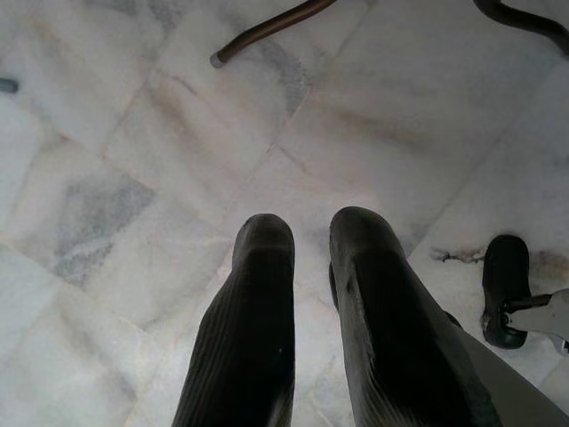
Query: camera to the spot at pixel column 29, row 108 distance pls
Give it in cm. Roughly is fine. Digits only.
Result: 72
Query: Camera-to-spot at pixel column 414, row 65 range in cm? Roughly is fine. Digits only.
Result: 65
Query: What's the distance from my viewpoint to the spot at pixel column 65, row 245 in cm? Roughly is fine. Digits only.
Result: 72
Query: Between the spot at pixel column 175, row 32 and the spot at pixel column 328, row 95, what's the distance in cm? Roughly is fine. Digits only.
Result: 32
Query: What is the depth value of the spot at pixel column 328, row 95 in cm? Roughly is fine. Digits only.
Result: 66
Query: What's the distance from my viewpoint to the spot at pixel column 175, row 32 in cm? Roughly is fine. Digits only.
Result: 69
